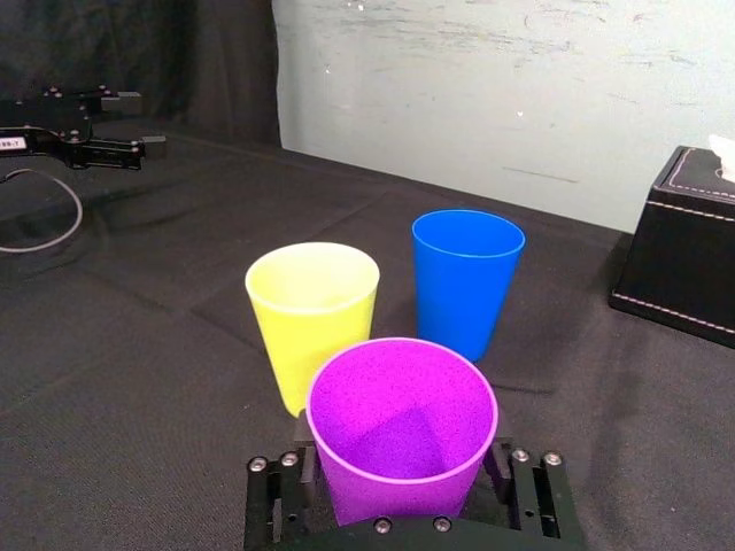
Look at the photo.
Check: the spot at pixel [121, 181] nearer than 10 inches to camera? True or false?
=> False
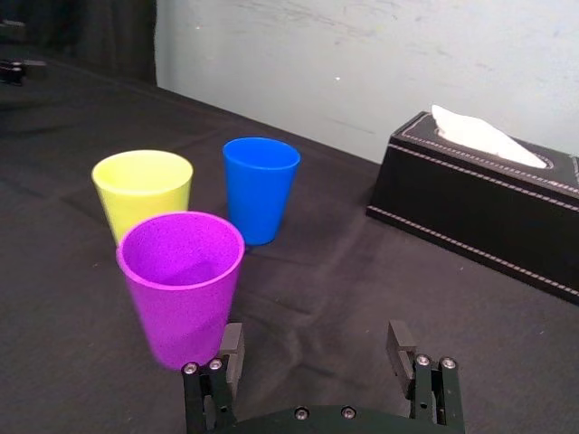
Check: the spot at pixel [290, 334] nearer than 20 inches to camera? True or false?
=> True
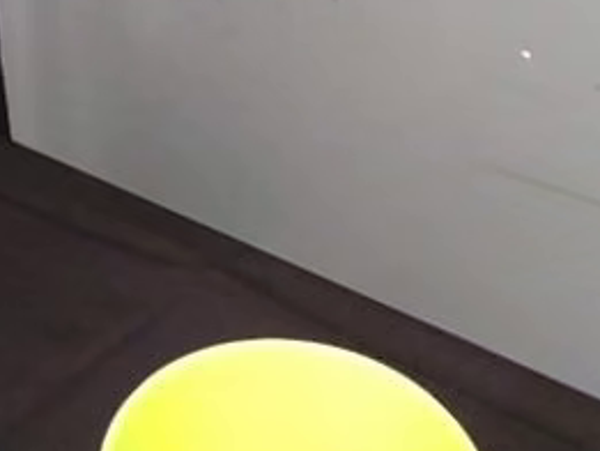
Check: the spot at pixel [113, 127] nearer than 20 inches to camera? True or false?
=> False
